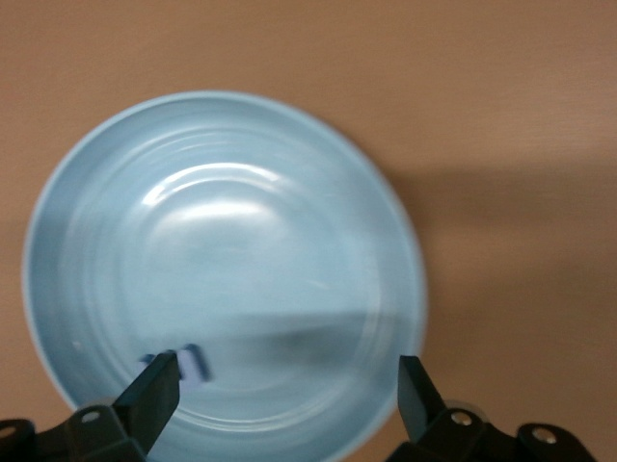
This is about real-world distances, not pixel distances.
**Question:** Point <375, 152> from point <580, 414>, distance? A rough figure will do.
**Answer:** The estimated distance from point <580, 414> to point <375, 152> is 174 millimetres.

**Question:** Point <490, 283> from point <153, 108>, distance? A rough figure will do.
**Answer:** The estimated distance from point <153, 108> to point <490, 283> is 184 millimetres.

**Question:** Point <380, 227> from point <361, 125>, distance? A rough figure will do.
**Answer:** The estimated distance from point <361, 125> to point <380, 227> is 52 millimetres.

**Question:** Estimate depth: point <337, 320>. A rough figure will do.
**Answer:** Seen from the camera, point <337, 320> lies at a depth of 196 millimetres.

**Question:** What's the range from the camera to point <490, 283>? A rough figure will do.
**Answer:** The camera is separated from point <490, 283> by 190 millimetres.

**Question:** Estimate the camera's range to point <580, 414>. A rough figure will do.
**Answer:** Point <580, 414> lies at roughly 195 millimetres from the camera.

**Question:** Estimate depth: point <375, 152>. A rough figure will do.
**Answer:** From the lens, point <375, 152> is about 187 millimetres away.

**Question:** Tell me if point <361, 125> is nearer to the camera than 270 millimetres. True or false?
**Answer:** True

